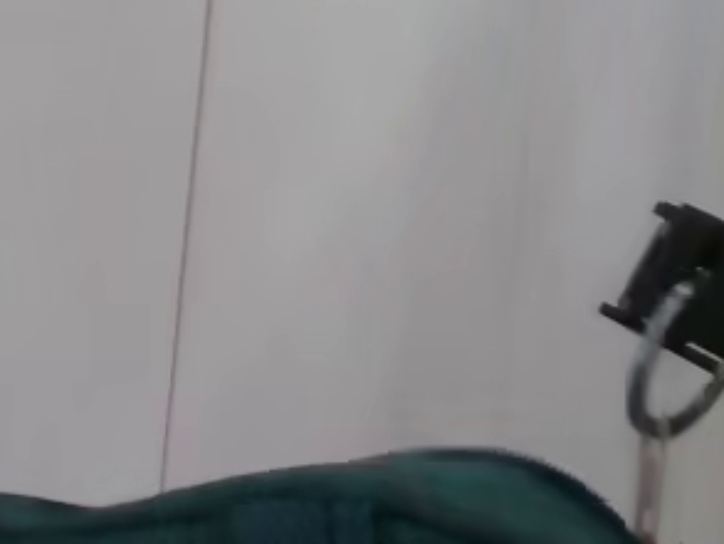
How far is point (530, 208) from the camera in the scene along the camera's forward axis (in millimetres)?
1037

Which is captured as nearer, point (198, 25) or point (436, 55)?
point (198, 25)

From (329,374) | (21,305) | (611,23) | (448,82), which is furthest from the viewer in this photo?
(611,23)

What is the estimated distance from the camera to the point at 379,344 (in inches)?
33.98

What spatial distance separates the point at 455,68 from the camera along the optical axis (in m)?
0.94

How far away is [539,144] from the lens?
3.439ft

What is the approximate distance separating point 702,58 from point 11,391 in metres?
0.89

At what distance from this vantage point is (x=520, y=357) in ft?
3.36

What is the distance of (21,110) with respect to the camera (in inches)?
24.10

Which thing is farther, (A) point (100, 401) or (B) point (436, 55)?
(B) point (436, 55)

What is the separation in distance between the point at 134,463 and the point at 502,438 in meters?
0.38

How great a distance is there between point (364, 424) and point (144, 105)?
25.6 cm

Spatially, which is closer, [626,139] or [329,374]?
[329,374]

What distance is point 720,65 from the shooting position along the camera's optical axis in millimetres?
1388

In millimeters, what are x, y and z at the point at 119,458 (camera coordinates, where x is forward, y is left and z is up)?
(668, 108, -84)

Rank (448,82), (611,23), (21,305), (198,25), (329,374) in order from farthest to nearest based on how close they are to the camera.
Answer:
(611,23), (448,82), (329,374), (198,25), (21,305)

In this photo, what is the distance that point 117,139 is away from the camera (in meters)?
0.67

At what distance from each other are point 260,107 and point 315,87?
0.172ft

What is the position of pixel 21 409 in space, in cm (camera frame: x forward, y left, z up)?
(61.4, 14.0, -5.7)

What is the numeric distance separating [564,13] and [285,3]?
361 mm

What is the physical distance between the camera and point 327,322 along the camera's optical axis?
81.6cm

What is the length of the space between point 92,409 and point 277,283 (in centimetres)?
15.2

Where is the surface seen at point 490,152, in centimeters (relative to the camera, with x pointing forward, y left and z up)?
(98.3, -8.3, 7.8)
